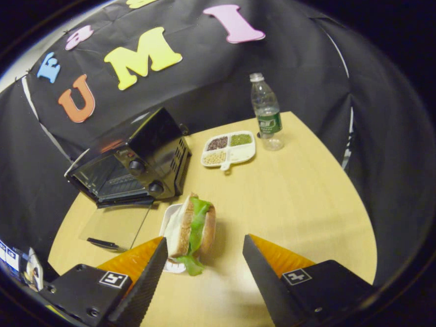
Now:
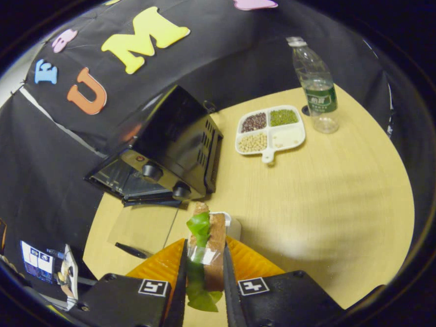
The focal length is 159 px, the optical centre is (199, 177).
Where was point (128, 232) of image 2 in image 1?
[98, 233]
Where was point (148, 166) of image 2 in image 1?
[135, 162]
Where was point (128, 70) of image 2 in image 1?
[120, 86]
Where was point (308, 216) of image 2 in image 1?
[256, 206]
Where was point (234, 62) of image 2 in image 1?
[211, 93]
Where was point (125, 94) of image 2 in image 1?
[111, 109]
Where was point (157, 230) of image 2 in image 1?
[126, 231]
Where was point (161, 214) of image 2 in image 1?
[132, 215]
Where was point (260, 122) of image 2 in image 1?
[222, 143]
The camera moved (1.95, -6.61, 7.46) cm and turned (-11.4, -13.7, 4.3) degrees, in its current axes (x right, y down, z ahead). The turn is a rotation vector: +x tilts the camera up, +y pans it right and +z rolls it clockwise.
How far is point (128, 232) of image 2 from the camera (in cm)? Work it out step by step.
In image 1: (98, 233)
Lens distortion: too large to triangulate
Depth ≈ 44.4 cm
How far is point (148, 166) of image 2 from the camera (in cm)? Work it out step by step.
In image 1: (135, 162)
Lens distortion: small
With the camera's turn undone = (135, 162) rotated by (11.4, 13.7, -4.3) degrees = (173, 134)
Shift in y = 134 − 166 = -32 px
Pixels from centre = 134 − 177 = -43 px
Depth = (focal length × move down − pixels from centre × move ahead) / shift = (159 × (-6.61) − (-43) × 7.46) / (-32) = (-1050.99 − (-320.78)) / (-32) = -730.21 / (-32) = 22.8 cm
